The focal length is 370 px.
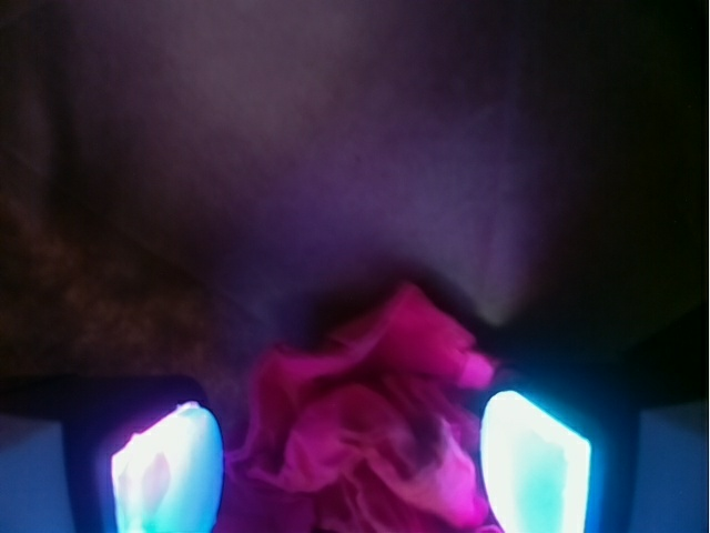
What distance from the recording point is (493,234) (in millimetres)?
58

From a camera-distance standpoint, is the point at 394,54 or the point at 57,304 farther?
the point at 57,304

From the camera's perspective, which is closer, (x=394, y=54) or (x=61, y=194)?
(x=394, y=54)

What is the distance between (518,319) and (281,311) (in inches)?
1.81

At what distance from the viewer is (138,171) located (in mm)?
61

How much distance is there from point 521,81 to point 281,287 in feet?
0.168

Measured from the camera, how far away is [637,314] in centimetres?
6.2

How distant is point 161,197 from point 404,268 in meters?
0.045

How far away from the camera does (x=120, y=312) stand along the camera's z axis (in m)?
0.071

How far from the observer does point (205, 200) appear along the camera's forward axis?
0.063 metres

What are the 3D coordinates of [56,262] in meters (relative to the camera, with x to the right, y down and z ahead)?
(-0.054, -0.002, 0.067)

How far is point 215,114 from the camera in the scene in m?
0.053

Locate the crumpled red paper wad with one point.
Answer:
[373,429]

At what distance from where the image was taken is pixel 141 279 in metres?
0.071

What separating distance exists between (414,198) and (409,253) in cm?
1.0

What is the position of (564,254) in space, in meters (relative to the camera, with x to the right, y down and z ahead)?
(0.037, -0.003, 0.058)

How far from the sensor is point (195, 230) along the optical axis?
0.067 meters
